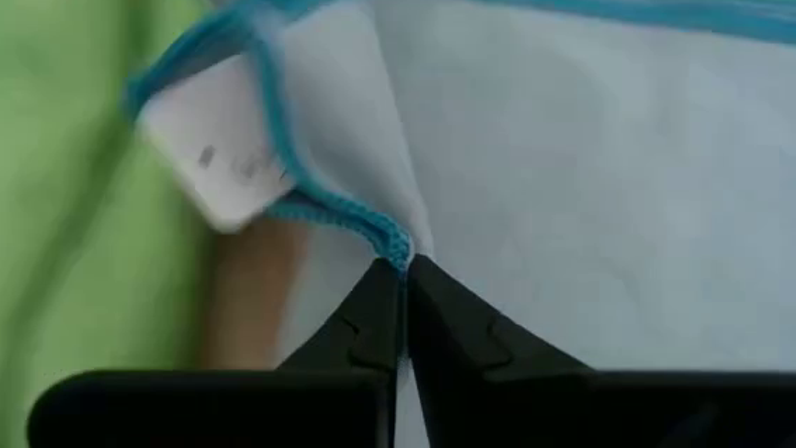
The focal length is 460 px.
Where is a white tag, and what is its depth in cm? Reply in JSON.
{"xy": [201, 118], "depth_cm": 11.7}
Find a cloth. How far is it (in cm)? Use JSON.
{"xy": [58, 235], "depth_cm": 12.8}
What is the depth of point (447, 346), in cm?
7.0
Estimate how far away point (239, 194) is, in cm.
11.8
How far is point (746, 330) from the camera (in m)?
0.127
